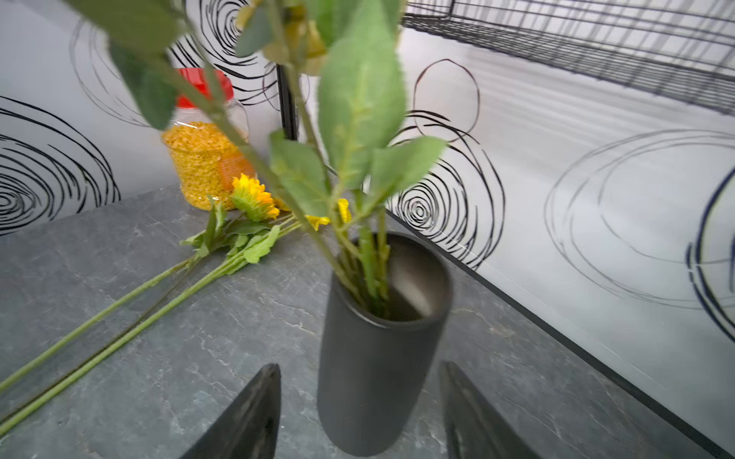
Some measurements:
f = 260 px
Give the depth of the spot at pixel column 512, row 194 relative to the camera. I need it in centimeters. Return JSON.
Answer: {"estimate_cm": 38.7}
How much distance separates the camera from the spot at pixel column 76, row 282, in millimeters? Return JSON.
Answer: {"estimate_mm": 356}
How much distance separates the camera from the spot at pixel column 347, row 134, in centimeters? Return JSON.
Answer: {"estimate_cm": 10.0}
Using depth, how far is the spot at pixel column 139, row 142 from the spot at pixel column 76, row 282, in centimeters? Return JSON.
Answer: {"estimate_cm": 28.5}
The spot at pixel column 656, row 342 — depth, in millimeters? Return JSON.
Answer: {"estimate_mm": 321}
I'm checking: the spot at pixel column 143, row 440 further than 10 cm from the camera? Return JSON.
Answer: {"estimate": true}
